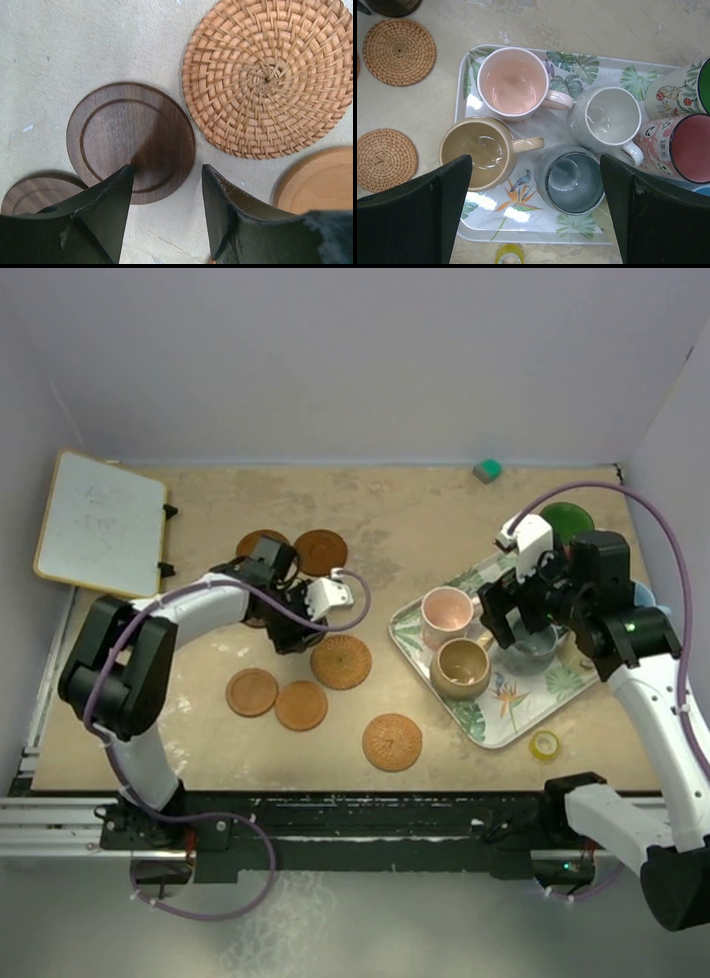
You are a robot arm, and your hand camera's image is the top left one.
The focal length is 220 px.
Query: In this image, is the woven coaster at pixel [270, 77] less than 0.17 m from the tips of the fingers?
Result: Yes
Query: Could you estimate how far the dark ringed coaster at pixel [131, 140] is from the fingertips of the gripper, in meters?
Result: 0.032 m
